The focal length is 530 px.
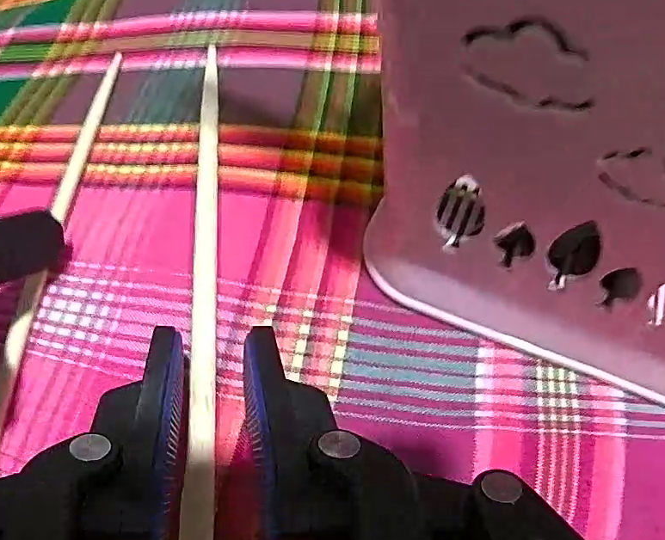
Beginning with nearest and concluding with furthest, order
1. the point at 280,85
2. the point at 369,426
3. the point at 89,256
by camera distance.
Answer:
the point at 369,426 < the point at 89,256 < the point at 280,85

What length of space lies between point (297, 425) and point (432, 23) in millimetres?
71

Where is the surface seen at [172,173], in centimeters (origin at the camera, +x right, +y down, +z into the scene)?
(-5.4, -3.3, 17.1)

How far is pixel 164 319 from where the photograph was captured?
0.465ft

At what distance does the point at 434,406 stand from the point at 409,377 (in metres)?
0.010

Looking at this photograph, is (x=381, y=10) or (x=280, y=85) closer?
(x=381, y=10)

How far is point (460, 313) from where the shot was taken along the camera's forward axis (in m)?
0.139

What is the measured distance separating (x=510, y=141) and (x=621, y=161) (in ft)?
0.071

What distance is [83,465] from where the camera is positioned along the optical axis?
0.070 m

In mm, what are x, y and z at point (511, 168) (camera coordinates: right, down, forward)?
(35, -18, 98)

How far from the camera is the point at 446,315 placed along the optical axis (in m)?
0.141

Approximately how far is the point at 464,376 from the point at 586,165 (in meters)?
0.065

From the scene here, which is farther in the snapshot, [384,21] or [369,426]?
[369,426]

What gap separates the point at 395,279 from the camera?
14.5 centimetres

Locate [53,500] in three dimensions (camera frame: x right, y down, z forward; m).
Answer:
(-0.037, 0.034, 0.062)

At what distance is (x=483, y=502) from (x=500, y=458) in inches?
1.97

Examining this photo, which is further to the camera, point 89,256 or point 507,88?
point 89,256

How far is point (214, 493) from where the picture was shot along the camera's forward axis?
115 mm

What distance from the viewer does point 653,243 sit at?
0.093 metres

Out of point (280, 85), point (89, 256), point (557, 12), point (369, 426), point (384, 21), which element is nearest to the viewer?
point (557, 12)

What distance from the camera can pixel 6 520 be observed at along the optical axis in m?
0.056

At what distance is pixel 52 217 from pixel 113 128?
2.42 inches

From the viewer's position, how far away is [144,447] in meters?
0.081
